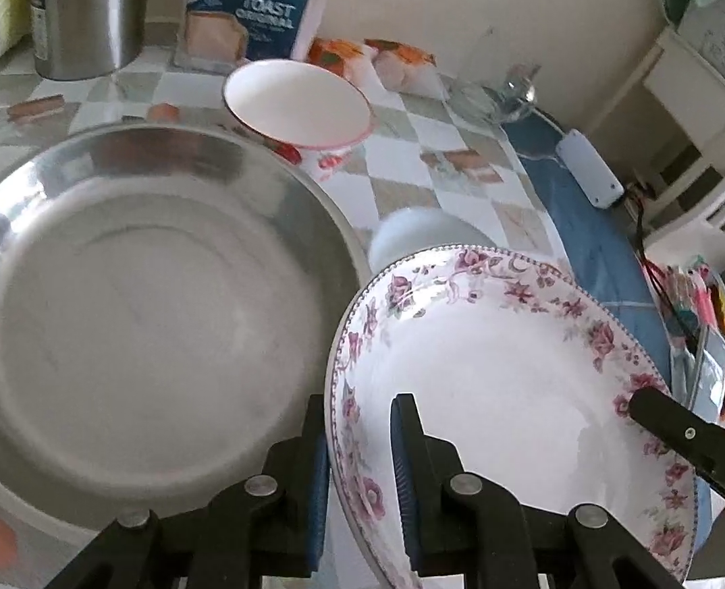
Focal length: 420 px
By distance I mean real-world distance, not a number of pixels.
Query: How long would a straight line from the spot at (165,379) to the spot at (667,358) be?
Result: about 52.1 cm
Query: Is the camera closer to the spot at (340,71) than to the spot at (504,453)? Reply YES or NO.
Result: NO
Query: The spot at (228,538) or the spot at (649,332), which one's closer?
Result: the spot at (228,538)
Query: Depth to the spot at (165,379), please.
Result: about 18.2 cm
